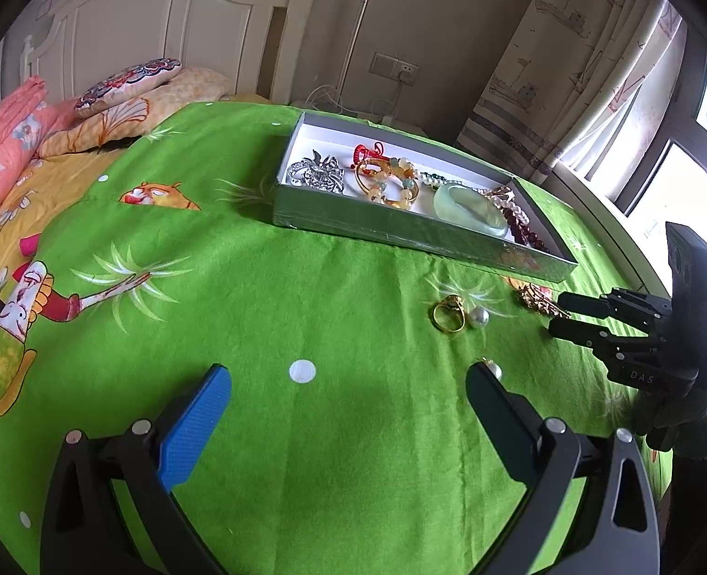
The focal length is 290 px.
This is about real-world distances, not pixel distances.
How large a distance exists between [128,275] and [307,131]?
235 mm

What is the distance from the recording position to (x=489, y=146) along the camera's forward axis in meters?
0.73

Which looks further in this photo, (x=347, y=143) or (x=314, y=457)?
(x=347, y=143)

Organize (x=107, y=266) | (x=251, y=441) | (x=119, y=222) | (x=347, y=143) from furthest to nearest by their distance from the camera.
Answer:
1. (x=347, y=143)
2. (x=119, y=222)
3. (x=107, y=266)
4. (x=251, y=441)

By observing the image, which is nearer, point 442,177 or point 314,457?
point 314,457

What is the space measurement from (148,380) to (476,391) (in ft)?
0.46

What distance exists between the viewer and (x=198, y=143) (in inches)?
9.20

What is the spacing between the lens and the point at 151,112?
472mm

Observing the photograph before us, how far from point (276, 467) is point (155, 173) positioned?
0.785 ft

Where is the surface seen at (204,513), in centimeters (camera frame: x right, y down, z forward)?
(-5.8, 8.9, 7.4)

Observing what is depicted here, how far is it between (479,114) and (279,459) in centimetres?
97.5

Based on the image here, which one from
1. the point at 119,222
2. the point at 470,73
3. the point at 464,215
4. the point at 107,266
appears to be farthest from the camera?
the point at 470,73

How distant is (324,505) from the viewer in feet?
0.30

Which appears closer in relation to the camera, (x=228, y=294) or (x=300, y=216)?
(x=228, y=294)

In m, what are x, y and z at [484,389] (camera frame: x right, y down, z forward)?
(0.049, 0.038, 0.093)

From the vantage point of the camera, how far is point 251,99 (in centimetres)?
75.9

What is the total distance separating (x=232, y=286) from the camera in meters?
0.14

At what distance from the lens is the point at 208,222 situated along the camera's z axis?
16.6 centimetres

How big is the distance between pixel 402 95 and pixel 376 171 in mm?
904

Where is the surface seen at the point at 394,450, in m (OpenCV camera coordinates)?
(0.019, 0.073, 0.113)

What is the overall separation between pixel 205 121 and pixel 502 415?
388 millimetres

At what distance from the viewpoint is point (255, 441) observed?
10.1 centimetres

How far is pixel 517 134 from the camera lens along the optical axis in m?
0.68
